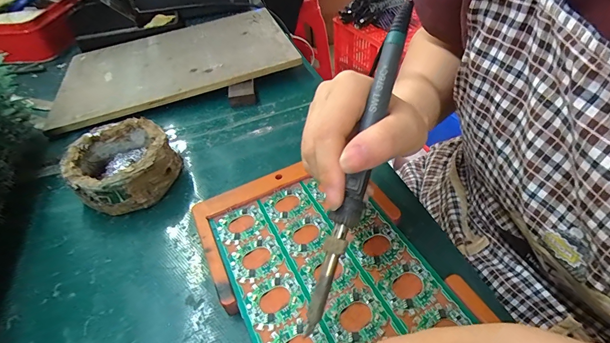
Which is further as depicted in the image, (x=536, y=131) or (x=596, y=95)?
(x=536, y=131)

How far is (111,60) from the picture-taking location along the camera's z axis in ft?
1.557

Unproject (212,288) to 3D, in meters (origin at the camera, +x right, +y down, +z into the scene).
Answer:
(-0.065, 0.082, 0.238)

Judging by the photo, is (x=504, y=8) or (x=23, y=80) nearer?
(x=504, y=8)

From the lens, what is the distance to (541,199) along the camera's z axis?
0.186 metres

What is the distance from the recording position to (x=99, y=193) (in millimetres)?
271

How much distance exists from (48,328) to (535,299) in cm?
34.3

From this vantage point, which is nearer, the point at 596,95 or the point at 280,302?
the point at 596,95

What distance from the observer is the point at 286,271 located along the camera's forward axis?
22.8 cm

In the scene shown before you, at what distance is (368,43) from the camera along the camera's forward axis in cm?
130.2

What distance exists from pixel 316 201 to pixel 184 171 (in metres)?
0.137

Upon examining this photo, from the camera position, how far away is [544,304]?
0.240 meters

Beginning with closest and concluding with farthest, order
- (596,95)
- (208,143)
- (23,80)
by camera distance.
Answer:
(596,95), (208,143), (23,80)

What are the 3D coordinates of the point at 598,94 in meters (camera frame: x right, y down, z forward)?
(0.133, -0.035, 0.142)

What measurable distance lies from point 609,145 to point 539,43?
66mm

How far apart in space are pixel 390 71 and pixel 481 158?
10.2 centimetres

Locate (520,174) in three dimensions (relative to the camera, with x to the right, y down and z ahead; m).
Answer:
(0.132, 0.002, 0.196)

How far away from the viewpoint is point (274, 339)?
0.651 ft

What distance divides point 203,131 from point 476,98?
0.272 metres

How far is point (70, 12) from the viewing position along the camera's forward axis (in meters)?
0.518

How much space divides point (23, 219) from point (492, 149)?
37.7cm

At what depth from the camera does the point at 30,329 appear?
0.748 feet

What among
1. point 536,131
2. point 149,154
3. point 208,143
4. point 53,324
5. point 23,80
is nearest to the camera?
point 536,131
